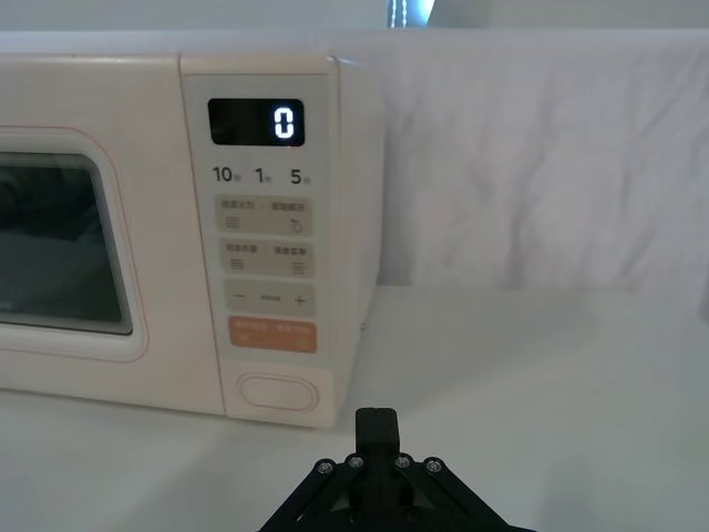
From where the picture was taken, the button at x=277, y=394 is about 31.0 centimeters away.
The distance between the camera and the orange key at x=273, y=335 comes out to 28.9 centimeters.
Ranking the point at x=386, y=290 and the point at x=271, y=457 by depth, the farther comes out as the point at x=386, y=290.
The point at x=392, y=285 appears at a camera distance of 63.4 centimeters.
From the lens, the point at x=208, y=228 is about 26.1 centimeters away.
